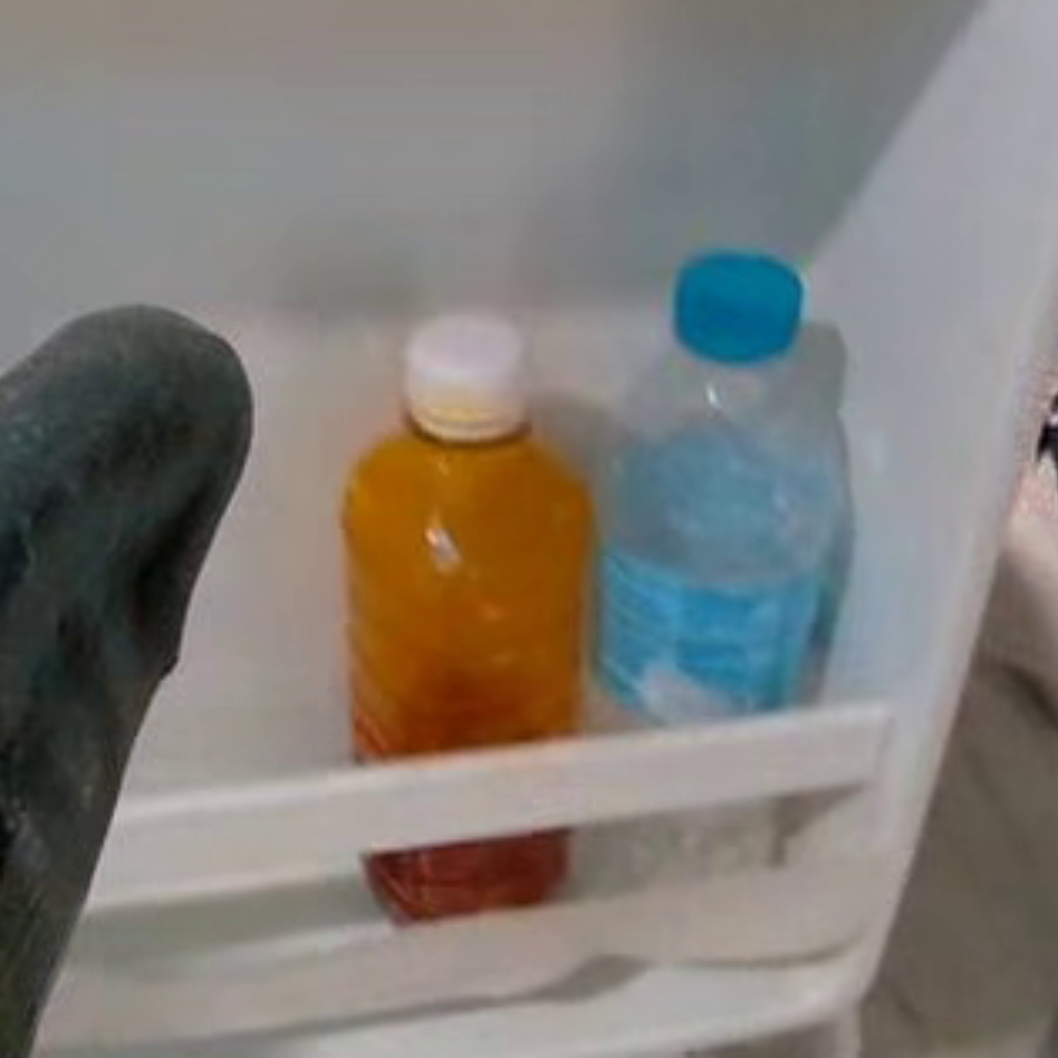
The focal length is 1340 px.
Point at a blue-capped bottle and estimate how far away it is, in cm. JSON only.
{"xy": [721, 487], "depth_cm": 32.6}
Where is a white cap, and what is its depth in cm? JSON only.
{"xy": [460, 356], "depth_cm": 31.4}
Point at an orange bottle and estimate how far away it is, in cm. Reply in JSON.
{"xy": [470, 523], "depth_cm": 32.5}
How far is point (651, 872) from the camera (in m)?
0.367
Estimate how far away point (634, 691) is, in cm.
35.0
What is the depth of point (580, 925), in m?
0.370
